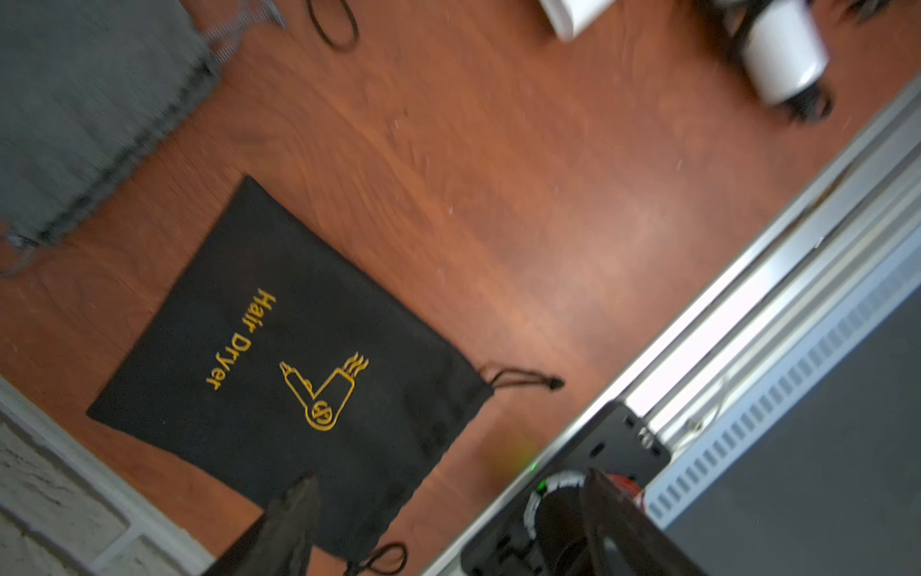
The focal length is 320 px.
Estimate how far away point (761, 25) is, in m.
0.23
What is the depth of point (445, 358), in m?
0.27
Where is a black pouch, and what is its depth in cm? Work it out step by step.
Position in the image: (283, 375)
Edges: (168, 295), (428, 472)
Size in pixels = √((428 - 168)² + (472 - 295)²) = 315 px
True size ≈ 25.0 cm
Distance = focal length × true size / size in pixels = 320 × 25.0 / 315 = 25.4 cm
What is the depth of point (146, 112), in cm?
22.9
